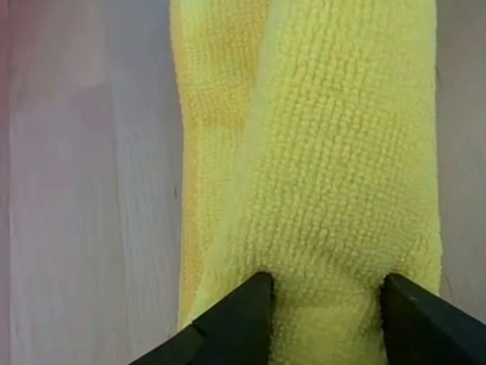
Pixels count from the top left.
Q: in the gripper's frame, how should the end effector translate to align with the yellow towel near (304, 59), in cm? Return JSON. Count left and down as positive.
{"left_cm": 0.6, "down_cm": -5.8}
